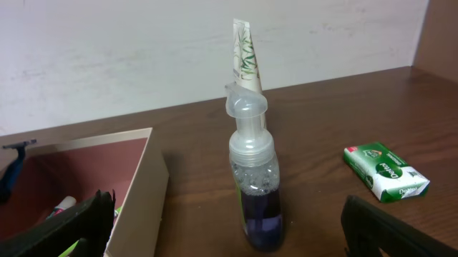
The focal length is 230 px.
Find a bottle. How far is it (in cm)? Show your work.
Position in the image: (252, 150)
Endpoints: (232, 170), (277, 162)
Size in the image = sqrt((277 - 232)**2 + (170 - 162)**2) = 46 px
True size ~ 4.0 cm
Depth = focal length * true size / size in the image = 230 * 4.0 / 46 = 20.0 cm
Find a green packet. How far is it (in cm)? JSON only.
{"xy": [395, 181], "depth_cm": 27.2}
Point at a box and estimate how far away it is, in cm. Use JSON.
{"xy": [105, 163], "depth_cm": 35.2}
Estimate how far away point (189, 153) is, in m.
0.428
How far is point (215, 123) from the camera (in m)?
0.510
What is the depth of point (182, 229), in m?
0.289
